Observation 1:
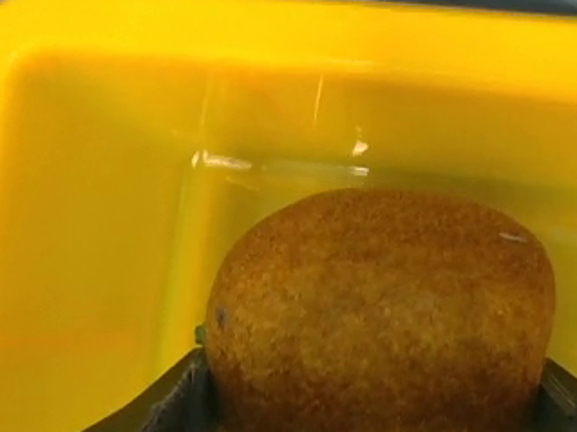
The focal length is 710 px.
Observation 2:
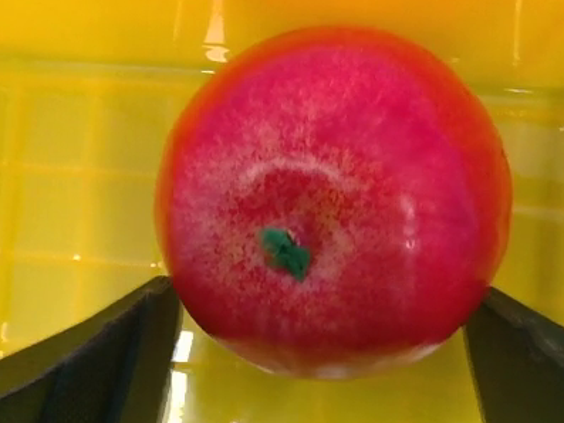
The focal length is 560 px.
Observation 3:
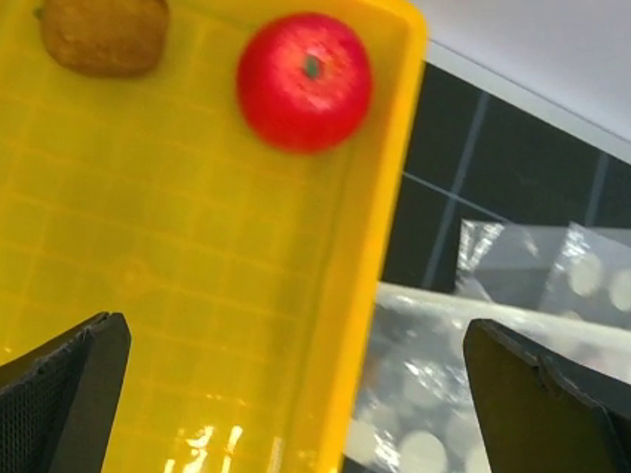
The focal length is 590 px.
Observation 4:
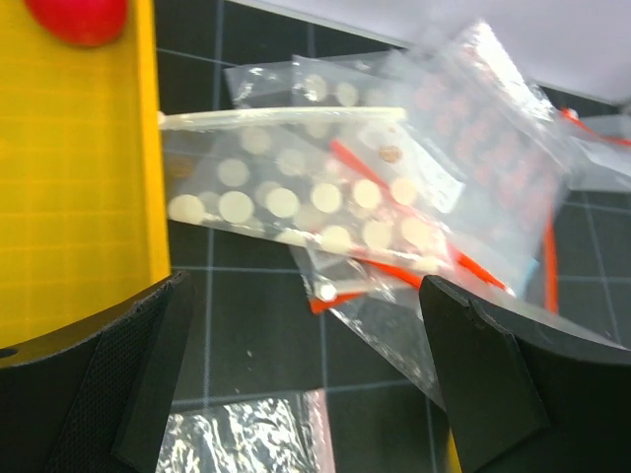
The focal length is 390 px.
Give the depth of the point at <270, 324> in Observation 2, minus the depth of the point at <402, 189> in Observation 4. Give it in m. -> -0.281 metres
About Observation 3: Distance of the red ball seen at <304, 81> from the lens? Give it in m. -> roughly 0.302 metres
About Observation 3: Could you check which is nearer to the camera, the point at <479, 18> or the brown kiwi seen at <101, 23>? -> the brown kiwi seen at <101, 23>
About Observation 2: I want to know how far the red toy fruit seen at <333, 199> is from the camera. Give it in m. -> roughly 0.101 metres
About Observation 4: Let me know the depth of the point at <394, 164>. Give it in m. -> roughly 0.396 metres
